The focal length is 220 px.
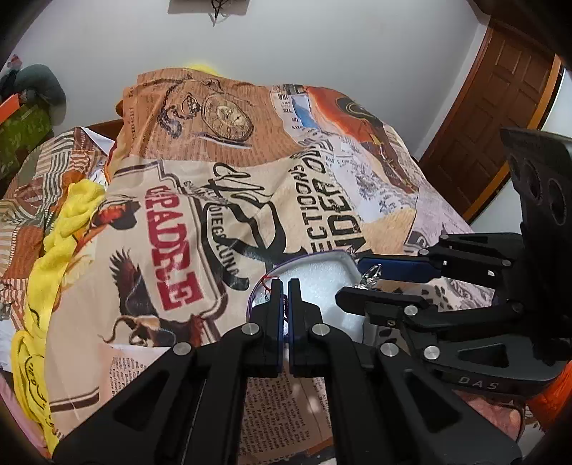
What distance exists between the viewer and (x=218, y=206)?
219mm

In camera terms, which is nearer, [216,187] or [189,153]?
[216,187]

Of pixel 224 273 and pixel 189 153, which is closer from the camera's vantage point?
pixel 224 273

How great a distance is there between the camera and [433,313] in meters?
0.084

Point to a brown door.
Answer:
(501, 118)

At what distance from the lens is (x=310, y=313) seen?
9.4cm

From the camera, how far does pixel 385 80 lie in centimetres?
121.9

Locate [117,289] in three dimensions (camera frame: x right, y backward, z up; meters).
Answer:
(-0.138, -0.135, -0.048)

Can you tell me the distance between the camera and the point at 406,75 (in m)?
1.191

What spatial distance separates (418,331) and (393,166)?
1.675 feet

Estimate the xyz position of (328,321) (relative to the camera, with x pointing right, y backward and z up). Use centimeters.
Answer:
(3.3, -16.0, -7.1)

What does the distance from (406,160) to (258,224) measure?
0.518 m

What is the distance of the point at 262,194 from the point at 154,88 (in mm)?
343

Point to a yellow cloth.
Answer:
[61, 243]

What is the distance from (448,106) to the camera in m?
1.396

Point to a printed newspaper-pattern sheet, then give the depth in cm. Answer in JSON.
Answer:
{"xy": [200, 200], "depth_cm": 21.9}

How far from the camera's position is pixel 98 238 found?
0.493 ft

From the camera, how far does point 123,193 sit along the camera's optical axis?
0.269 meters

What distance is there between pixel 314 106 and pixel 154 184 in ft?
1.699

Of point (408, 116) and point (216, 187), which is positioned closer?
point (216, 187)
